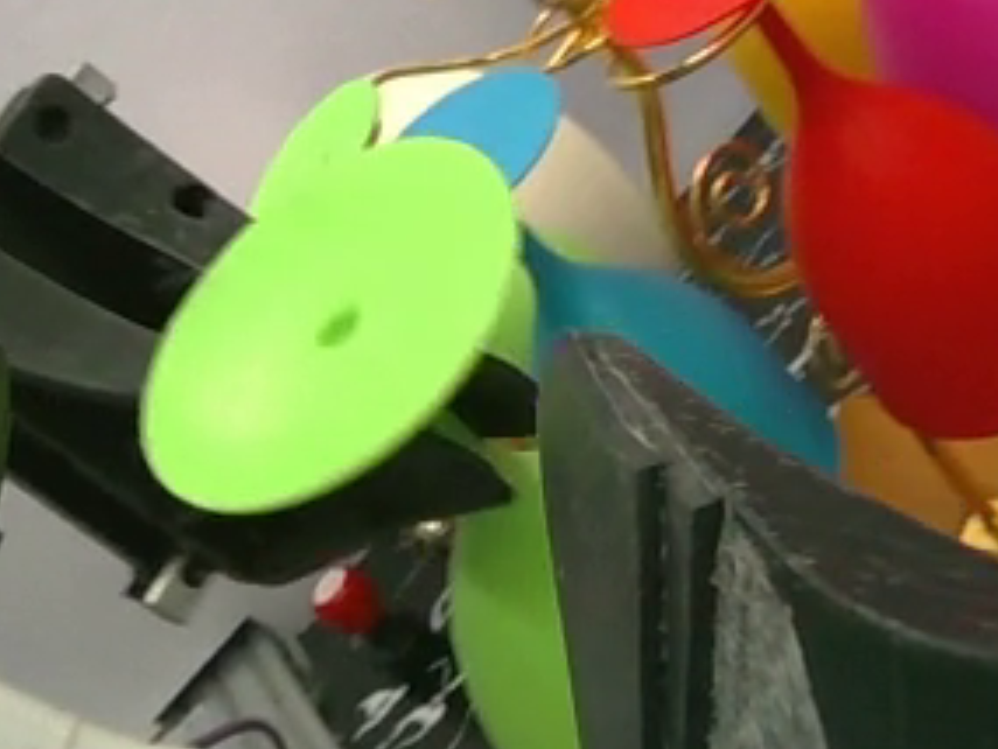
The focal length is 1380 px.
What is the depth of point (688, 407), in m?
0.12
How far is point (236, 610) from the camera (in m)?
0.95
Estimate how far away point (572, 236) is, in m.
0.71
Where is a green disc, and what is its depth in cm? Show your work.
Location: (337, 323)
Edge pixels: (171, 490), (493, 168)
Size in the image = sqrt((493 - 171)^2 + (490 - 168)^2) = 455 px
Physical size: about 7.4 cm
Depth = focal length * physical size / size in the image = 1380 * 7.4 / 455 = 22.4 cm
